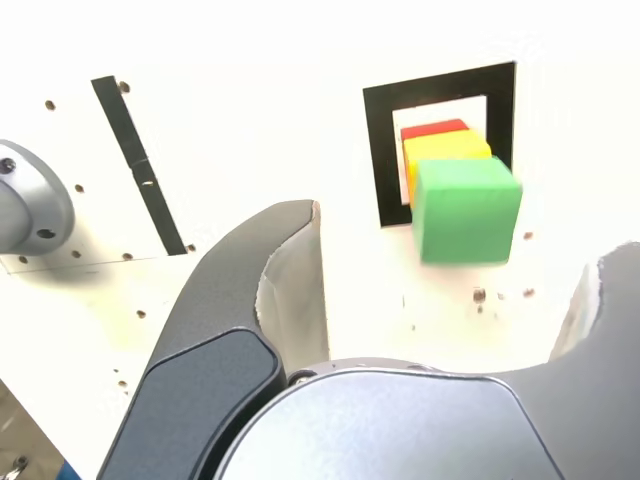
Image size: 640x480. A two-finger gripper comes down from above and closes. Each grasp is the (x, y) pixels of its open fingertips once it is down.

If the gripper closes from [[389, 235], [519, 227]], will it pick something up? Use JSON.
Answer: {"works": true}

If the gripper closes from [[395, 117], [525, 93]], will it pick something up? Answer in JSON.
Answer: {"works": false, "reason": "misses"}

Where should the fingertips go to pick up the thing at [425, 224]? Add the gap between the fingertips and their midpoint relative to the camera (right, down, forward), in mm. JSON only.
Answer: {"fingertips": [[392, 238], [529, 160]], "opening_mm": 74, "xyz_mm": [69, -19, 192]}

